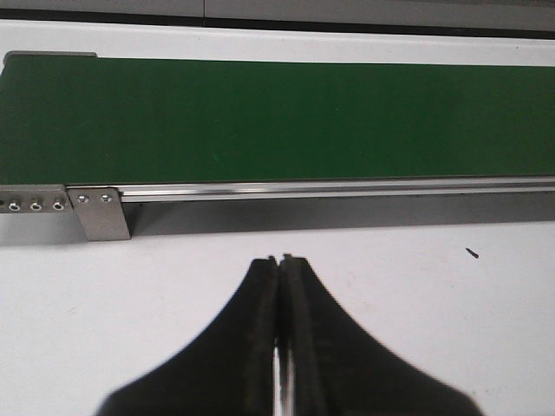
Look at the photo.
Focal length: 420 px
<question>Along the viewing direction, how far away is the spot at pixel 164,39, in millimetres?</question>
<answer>It's roughly 538 millimetres from the lens.</answer>
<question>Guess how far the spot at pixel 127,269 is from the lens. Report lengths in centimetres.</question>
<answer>Approximately 34 centimetres.</answer>
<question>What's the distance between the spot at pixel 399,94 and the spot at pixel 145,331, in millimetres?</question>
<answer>Around 303 millimetres.</answer>
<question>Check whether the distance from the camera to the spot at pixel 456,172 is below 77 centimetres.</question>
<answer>yes</answer>
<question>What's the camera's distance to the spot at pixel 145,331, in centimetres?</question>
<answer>Roughly 31 centimetres from the viewpoint.</answer>
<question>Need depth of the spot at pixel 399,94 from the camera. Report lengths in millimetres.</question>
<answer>It's 406 millimetres away.</answer>
